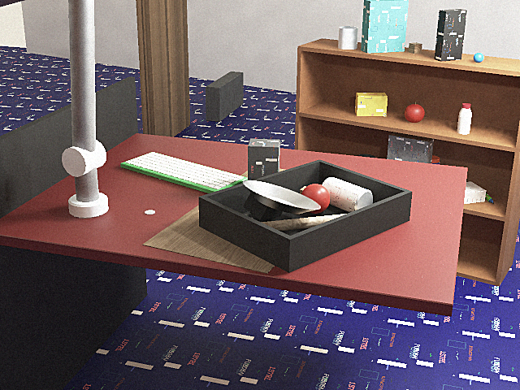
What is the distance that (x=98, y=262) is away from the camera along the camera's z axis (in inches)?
86.68

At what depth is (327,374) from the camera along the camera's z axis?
215.5cm

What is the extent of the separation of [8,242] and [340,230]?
0.747 metres

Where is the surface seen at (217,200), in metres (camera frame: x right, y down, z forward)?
(-0.099, 0.012, 1.662)

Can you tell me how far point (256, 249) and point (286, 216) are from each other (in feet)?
0.710

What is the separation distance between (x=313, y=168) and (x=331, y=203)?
0.139 metres

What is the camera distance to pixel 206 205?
162.1cm

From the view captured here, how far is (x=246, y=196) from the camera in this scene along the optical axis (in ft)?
5.654

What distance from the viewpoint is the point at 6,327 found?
1.779 meters

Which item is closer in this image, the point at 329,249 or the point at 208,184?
the point at 329,249

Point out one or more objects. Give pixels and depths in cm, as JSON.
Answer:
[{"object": "plate", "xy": [280, 197], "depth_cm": 167.4}, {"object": "keyboard", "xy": [183, 172], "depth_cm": 195.4}]

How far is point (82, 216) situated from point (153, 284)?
997 millimetres

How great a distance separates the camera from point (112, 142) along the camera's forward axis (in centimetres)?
219.6

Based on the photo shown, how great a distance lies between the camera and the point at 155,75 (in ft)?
13.101

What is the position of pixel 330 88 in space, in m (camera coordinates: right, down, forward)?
(0.295, -0.448, 3.004)

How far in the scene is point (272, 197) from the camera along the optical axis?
1.652 m

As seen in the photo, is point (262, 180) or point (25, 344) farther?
point (25, 344)

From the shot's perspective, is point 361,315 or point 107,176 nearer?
point 107,176
